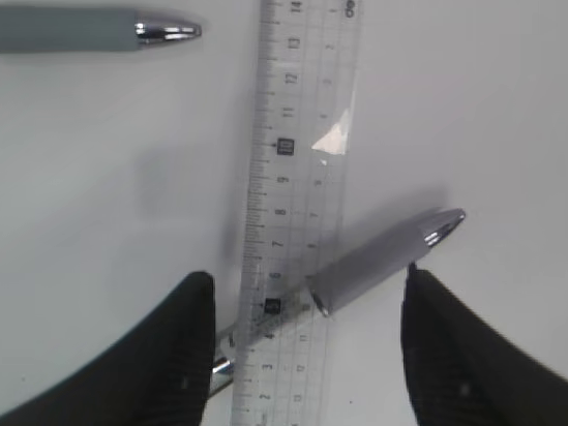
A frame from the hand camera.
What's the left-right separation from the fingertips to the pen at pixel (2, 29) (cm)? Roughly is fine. left by 8
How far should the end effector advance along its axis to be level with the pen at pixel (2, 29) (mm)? 34
